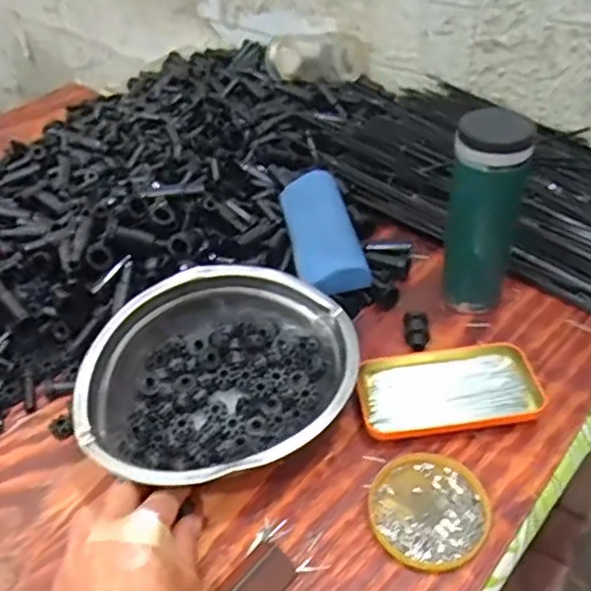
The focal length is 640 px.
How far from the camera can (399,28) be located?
0.879 meters

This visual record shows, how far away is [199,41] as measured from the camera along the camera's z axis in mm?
1157

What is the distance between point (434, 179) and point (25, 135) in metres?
0.614

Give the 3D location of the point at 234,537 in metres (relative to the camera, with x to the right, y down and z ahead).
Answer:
(-0.043, 0.173, 0.455)

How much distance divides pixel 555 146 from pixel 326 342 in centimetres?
43.9

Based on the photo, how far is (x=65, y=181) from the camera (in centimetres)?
74.8

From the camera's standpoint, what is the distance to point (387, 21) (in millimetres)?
883

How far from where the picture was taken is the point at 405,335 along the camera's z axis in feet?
1.894

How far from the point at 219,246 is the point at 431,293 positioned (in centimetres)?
21.6

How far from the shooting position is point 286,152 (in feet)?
2.565

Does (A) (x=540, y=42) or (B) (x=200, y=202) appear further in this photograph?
(A) (x=540, y=42)

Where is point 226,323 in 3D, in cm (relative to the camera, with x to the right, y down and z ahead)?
(-6.1, 2.5, 56.5)

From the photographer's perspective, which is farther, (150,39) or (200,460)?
(150,39)

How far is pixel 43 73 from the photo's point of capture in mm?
1677

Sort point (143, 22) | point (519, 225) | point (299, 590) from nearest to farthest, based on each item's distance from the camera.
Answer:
point (299, 590), point (519, 225), point (143, 22)

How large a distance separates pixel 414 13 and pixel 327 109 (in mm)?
167

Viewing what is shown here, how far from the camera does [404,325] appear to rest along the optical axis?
0.584 metres

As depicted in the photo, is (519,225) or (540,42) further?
(540,42)

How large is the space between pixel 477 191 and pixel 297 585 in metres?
0.369

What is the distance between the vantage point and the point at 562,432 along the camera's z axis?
20.03 inches

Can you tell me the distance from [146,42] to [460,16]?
70.6 cm

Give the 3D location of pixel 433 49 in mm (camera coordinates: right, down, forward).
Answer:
(183, -325, 840)

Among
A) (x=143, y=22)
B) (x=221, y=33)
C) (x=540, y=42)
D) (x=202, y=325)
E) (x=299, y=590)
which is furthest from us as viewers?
(x=143, y=22)
